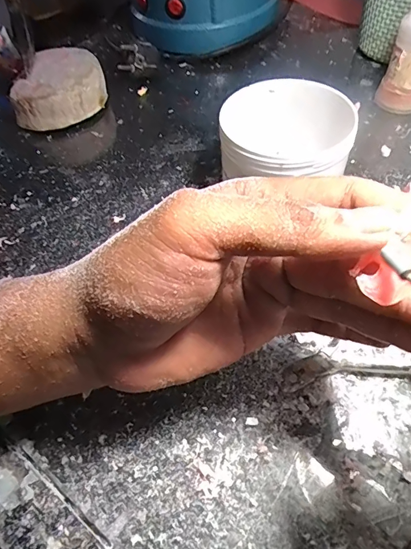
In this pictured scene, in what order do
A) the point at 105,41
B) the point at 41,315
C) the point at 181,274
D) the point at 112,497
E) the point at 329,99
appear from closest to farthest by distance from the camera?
the point at 181,274 < the point at 41,315 < the point at 112,497 < the point at 329,99 < the point at 105,41

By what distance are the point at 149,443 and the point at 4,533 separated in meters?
0.078

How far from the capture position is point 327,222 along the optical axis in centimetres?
12.9

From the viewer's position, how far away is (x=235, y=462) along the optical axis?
0.204 meters

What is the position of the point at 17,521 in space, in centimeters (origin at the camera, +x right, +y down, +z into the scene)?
(-9.2, 12.1, 19.8)

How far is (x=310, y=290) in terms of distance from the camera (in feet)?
0.516

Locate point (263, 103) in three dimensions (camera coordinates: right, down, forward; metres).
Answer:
(0.041, -0.122, 0.291)

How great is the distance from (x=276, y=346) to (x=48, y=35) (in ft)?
2.703

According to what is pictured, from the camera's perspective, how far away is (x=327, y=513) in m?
0.190

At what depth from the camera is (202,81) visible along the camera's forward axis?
0.424 meters

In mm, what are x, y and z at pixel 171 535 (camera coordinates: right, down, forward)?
(-16, 121, 188)

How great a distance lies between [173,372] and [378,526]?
11.9 cm

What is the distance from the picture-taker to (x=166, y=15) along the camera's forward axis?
1.394ft

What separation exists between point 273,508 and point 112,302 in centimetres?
13.2

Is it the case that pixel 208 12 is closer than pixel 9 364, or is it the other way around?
pixel 9 364

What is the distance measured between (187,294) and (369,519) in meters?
0.144

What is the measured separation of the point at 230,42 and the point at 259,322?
37.3 cm

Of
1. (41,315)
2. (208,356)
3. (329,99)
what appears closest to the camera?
(41,315)

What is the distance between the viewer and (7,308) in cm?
16.1

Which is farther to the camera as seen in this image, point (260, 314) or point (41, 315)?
point (260, 314)

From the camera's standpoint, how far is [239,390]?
0.744ft

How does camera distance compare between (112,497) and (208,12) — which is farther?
(208,12)

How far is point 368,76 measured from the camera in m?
0.408
